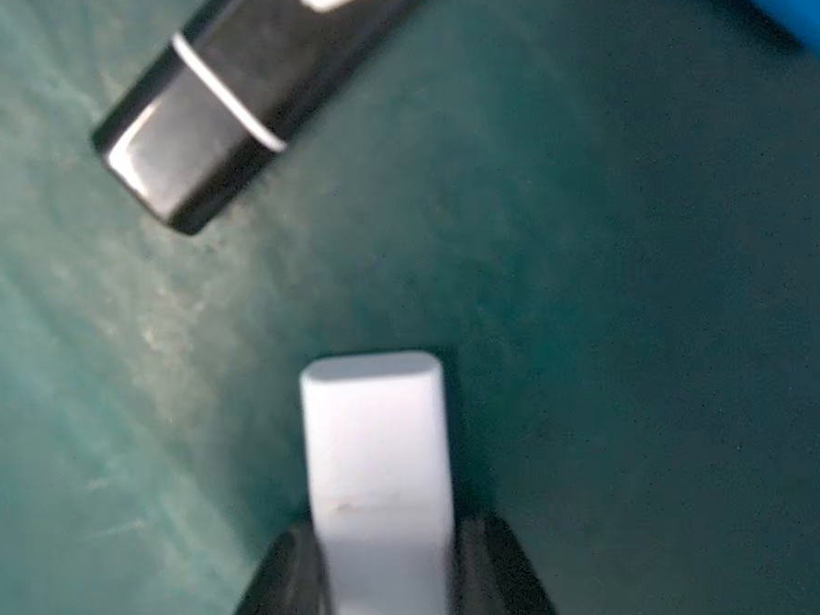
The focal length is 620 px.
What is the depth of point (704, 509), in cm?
9.6
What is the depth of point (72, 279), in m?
0.09
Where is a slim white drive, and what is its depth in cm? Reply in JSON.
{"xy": [374, 397], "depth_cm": 8.3}
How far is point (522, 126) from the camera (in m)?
0.08
